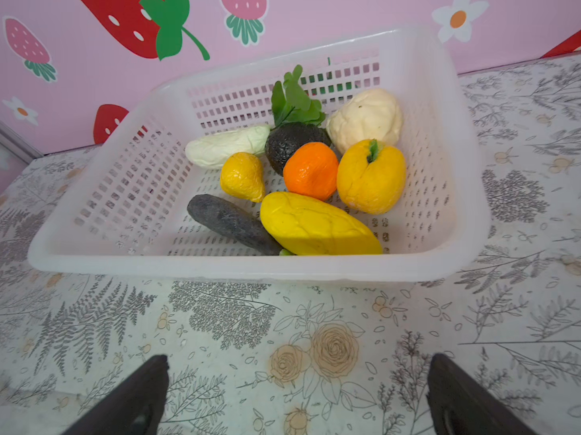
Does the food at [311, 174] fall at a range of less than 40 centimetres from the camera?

Yes.

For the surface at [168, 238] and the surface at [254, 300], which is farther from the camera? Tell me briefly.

Farther: the surface at [168, 238]

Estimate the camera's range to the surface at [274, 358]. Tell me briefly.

Its depth is about 22.7 centimetres.

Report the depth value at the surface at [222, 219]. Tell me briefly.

Around 28.5 centimetres.

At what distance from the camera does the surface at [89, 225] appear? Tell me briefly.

Approximately 27.7 centimetres.

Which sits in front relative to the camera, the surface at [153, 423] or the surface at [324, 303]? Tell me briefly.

The surface at [153, 423] is closer.

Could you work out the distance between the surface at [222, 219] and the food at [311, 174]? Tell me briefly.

Just about 10.4 centimetres.

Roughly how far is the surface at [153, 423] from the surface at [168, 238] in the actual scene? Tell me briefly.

My estimate is 29.7 centimetres.

